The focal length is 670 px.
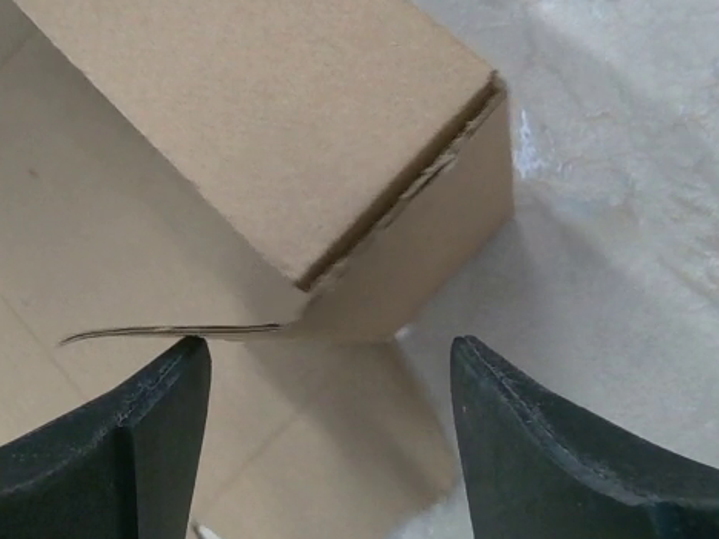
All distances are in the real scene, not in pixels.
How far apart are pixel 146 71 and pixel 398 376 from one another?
0.384 ft

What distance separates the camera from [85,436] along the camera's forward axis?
8.6cm

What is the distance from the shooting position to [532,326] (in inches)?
7.65

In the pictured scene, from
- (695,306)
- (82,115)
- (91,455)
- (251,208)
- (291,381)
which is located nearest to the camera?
(91,455)

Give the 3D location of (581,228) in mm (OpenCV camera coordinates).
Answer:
(64, -12, 195)

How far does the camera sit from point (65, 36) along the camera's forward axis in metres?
0.126

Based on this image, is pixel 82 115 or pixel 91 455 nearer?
pixel 91 455

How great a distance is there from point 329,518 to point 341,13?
5.81 inches

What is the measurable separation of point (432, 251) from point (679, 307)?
78mm

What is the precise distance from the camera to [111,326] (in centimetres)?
22.4

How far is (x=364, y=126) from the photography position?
111 millimetres

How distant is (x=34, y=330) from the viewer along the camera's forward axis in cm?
23.0

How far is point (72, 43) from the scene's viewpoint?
0.410 feet

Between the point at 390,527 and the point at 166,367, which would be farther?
the point at 390,527

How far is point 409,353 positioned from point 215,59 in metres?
0.112

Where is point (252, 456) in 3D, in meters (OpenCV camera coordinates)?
(-0.034, 0.059, 0.208)

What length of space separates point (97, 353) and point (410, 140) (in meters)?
0.159

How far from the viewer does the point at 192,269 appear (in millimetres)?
220

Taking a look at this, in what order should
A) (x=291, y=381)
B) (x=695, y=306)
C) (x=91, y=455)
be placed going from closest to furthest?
1. (x=91, y=455)
2. (x=695, y=306)
3. (x=291, y=381)

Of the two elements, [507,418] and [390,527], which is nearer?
[507,418]

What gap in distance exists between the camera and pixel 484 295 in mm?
198

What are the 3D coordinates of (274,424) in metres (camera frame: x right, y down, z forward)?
(-0.027, 0.049, 0.208)
